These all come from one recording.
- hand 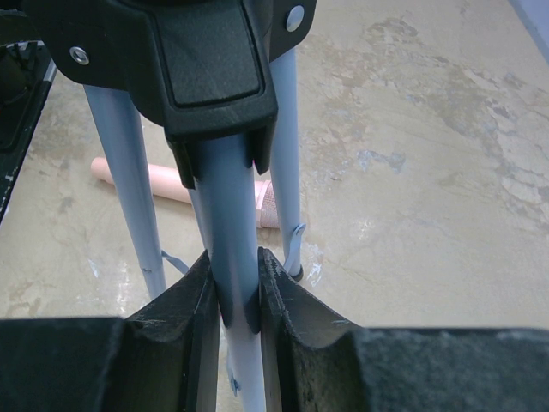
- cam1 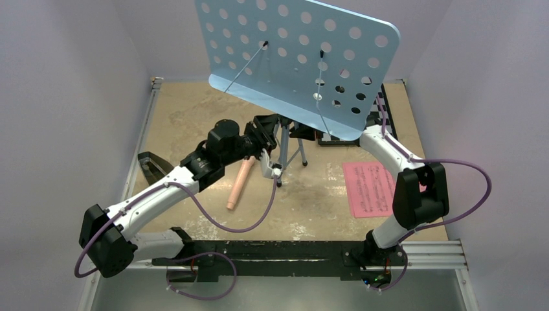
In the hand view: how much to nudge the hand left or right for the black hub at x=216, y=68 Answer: 0.4cm to the left
